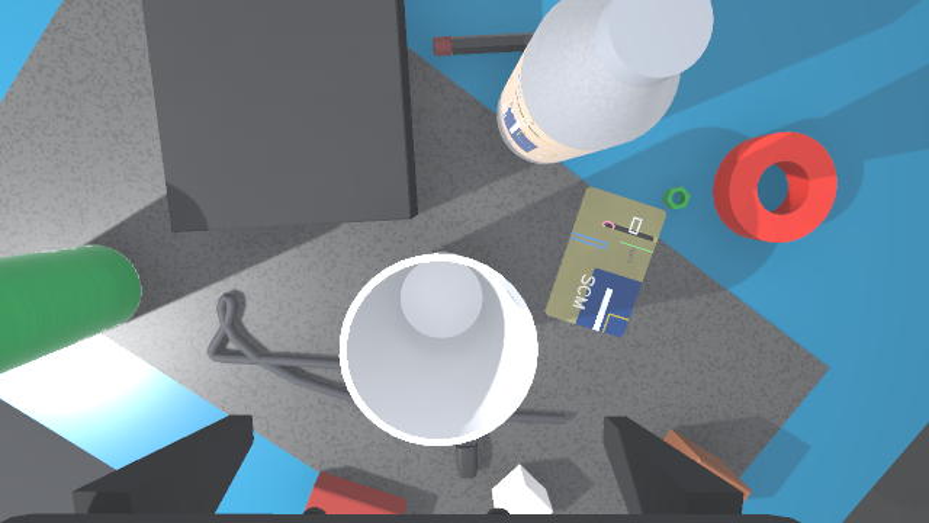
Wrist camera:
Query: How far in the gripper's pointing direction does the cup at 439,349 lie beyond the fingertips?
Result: 14.7 centimeters
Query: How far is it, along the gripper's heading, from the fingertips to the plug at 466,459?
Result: 15.6 centimeters
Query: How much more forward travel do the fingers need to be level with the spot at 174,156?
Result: 10.5 centimeters
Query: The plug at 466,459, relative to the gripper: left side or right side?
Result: right
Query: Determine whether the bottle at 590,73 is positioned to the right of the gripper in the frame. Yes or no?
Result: yes
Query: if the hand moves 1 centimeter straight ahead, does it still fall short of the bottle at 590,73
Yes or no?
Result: yes
